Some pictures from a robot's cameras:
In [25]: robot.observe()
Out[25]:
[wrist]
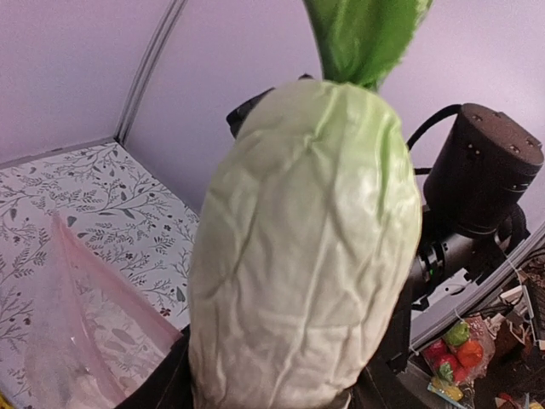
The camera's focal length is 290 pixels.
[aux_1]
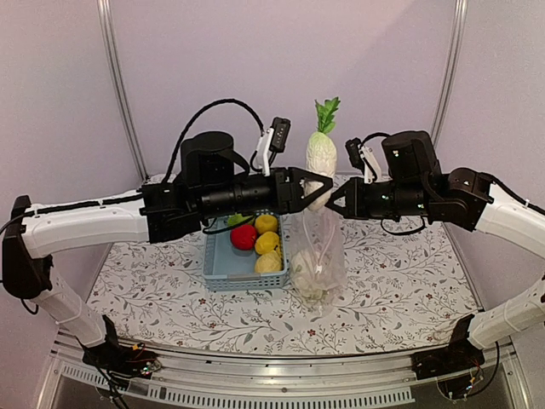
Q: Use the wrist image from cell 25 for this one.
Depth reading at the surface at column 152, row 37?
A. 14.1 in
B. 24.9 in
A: B
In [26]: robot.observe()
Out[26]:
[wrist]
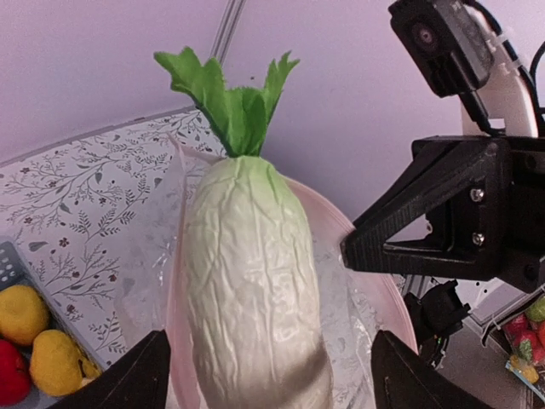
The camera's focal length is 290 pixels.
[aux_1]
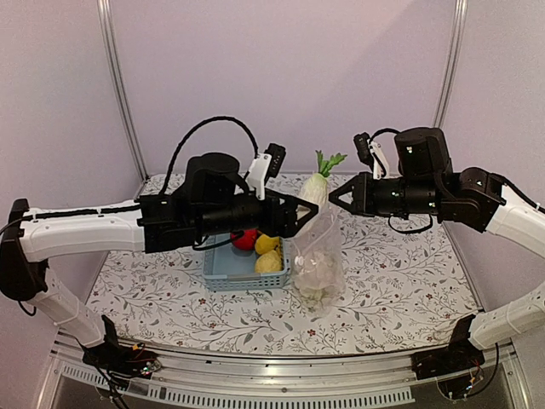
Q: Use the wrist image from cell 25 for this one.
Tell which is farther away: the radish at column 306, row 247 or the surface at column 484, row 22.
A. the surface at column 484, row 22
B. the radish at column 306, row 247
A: A
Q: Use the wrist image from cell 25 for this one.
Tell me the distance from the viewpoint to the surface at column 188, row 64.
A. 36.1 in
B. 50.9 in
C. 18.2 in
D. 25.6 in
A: D
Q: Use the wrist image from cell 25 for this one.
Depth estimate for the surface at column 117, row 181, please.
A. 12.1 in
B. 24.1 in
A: B
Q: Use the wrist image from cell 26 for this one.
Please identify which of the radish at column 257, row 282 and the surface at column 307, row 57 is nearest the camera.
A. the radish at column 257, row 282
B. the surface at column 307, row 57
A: A
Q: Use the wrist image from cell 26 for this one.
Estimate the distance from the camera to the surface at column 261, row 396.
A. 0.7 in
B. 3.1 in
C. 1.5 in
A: B
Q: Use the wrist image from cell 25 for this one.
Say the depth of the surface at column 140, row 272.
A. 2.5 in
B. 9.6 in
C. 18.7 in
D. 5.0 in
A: C
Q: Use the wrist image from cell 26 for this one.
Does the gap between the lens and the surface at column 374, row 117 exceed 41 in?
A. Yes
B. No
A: B
